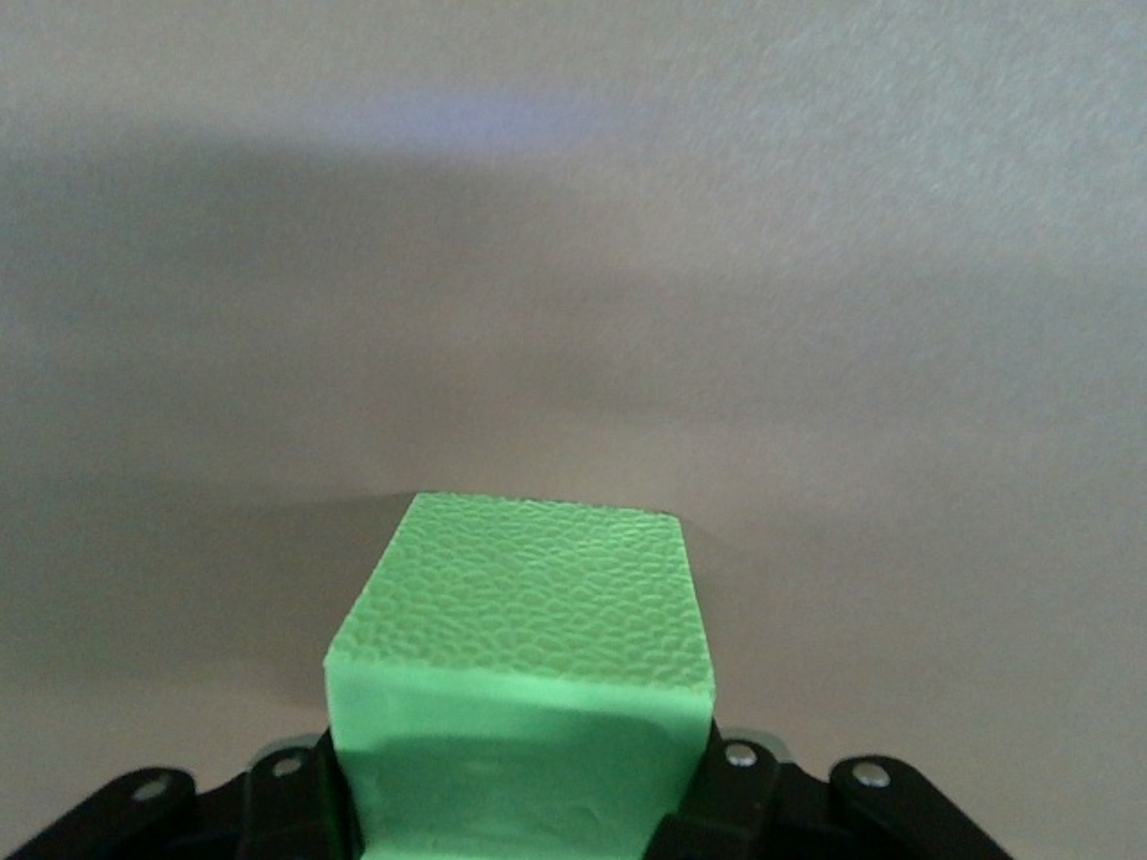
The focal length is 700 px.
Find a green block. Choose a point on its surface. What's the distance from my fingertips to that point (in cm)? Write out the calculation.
Where the fingertips would meet: at (532, 685), depth ≈ 16.4 cm
Green block: at (520, 670), depth ≈ 10.5 cm
Forward = object depth - fingertip depth = 10.5 - 16.4 = -5.9 cm
Right of the fingertips ≈ 0.2 cm
Down from the fingertips ≈ -2.3 cm
Total distance = sqrt(forward^2 + right^2 + down^2) = sqrt((-5.9)^2 + 0.2^2 + (-2.3)^2) = 6.3 cm
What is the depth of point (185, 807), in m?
0.10
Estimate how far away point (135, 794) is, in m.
0.10
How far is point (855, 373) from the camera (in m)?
0.15
